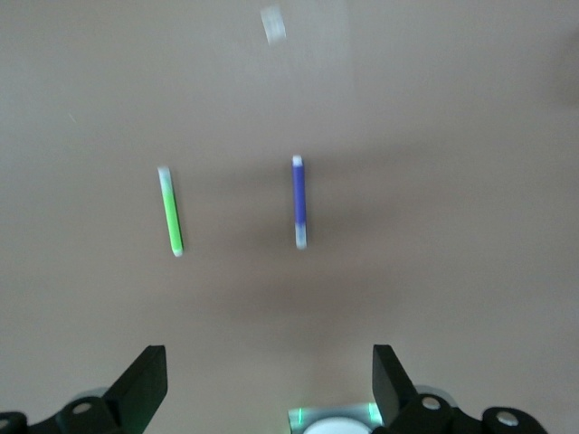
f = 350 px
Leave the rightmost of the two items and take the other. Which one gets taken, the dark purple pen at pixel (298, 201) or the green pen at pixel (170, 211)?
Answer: the green pen
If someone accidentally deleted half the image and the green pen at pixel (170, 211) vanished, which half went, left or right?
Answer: left
